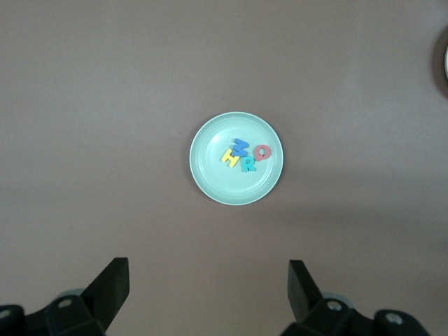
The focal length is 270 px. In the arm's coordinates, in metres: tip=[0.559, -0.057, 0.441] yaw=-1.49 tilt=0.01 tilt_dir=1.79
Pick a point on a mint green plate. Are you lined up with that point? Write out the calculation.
Mint green plate: at (232, 185)
Going straight down, the gripper lands at: (223, 181)
Offset right in the picture ≈ 0.021 m
Offset up in the picture ≈ -0.011 m
Picture right, in the arm's axes = (cos(yaw), sin(yaw)) = (cos(-1.49), sin(-1.49)) = (0.081, -0.997)
Picture up, in the arm's axes = (-sin(yaw), cos(yaw)) = (0.997, 0.081)
Move = offset right × picture right + offset up × picture up = 0.021 × (0.081, -0.997) + (-0.011) × (0.997, 0.081) = (-0.009, -0.022) m
Target = tip + move = (0.559, -0.057) + (-0.009, -0.022) = (0.550, -0.079) m
Length of the move = √((-0.009)² + (-0.022)²) = 0.024 m
Lined up (within 0.02 m)? 0.024 ≥ 0.02, so no
